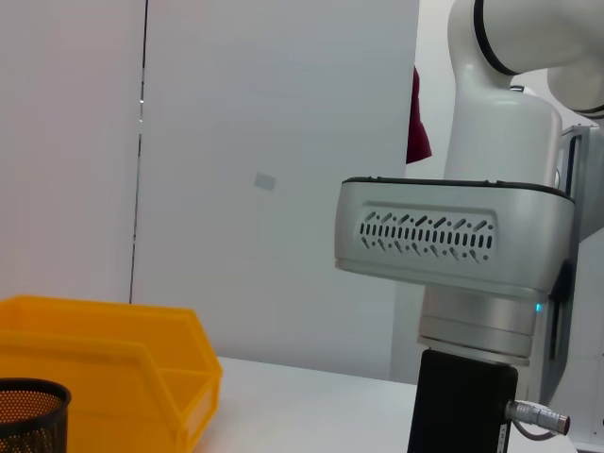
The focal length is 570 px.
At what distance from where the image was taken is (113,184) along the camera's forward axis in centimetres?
81.4

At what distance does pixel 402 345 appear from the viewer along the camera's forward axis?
247.0 centimetres

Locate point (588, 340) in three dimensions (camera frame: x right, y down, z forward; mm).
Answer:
(952, 362, 1890)

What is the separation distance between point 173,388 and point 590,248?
1709 millimetres

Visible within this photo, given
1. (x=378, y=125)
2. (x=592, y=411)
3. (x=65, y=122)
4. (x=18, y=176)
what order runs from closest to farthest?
1. (x=18, y=176)
2. (x=65, y=122)
3. (x=378, y=125)
4. (x=592, y=411)

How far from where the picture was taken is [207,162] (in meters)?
0.864

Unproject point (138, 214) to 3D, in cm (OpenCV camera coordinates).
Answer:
(-24.0, -2.2, 88.0)

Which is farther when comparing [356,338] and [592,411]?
[592,411]

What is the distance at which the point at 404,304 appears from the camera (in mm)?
2466

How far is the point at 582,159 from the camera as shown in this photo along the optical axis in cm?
192.8

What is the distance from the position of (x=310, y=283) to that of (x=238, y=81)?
318 millimetres

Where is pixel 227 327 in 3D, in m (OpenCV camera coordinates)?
(-0.101, 0.147, 0.863)

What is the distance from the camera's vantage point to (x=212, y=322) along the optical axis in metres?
0.866

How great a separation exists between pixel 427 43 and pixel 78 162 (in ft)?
6.711

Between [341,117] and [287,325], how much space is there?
12.38 inches

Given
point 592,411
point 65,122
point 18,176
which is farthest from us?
point 592,411

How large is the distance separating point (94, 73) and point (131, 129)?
12.2 cm

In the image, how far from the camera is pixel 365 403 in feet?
2.251

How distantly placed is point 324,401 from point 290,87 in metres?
0.445

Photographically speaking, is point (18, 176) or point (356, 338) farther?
point (356, 338)

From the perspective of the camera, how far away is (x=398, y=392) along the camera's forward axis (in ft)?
2.404

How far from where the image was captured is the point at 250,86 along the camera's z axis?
852 millimetres

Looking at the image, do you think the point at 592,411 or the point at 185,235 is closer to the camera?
the point at 185,235
